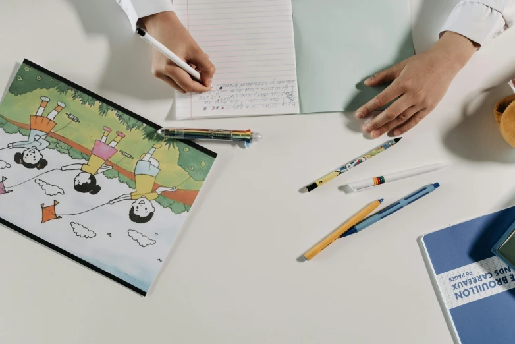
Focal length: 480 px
Is the multicolor ballpoint pen near column 210, row 134 nearer than 400 millimeters to the camera or not? (Y/N)
Answer: N
distance camera the blue pen near column 392, row 209
Use mm. Reply in plain English.
Answer: The distance from the camera to the blue pen near column 392, row 209 comes out to 667 millimeters.
Using depth, how far is the multicolor ballpoint pen near column 210, row 134 from the blue pen near column 392, row 209 (mm)? Reply in plain English.
Answer: Measured in 3D, the distance from the multicolor ballpoint pen near column 210, row 134 to the blue pen near column 392, row 209 is 272 millimeters.
In the actual world, point column 287, row 145 is how far from point column 273, row 80 (mm)? Reply in plain English.
Answer: Going straight from point column 287, row 145 to point column 273, row 80 covers 95 millimeters.
